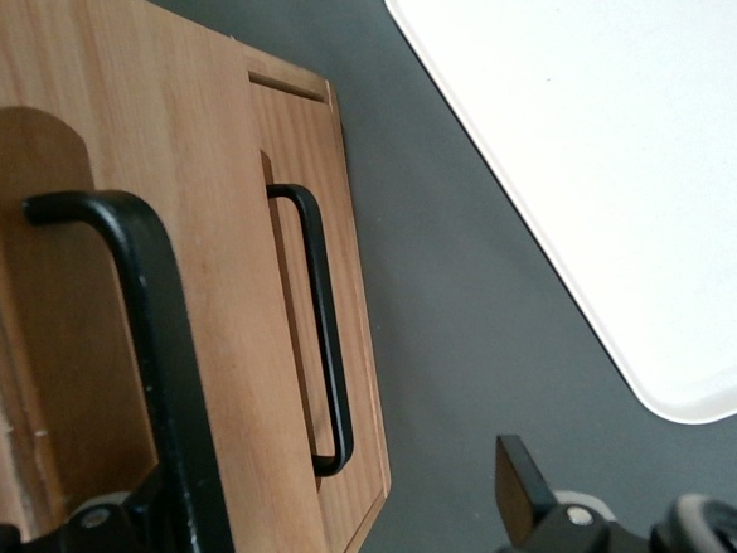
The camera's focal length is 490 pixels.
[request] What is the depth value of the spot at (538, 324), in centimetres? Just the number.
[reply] 35.1
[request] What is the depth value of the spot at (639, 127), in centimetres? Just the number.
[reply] 30.2
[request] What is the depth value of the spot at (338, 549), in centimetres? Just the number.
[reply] 32.4
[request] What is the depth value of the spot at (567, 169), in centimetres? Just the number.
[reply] 32.2
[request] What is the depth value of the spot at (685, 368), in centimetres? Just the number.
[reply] 31.8
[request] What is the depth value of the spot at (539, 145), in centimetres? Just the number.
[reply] 32.5
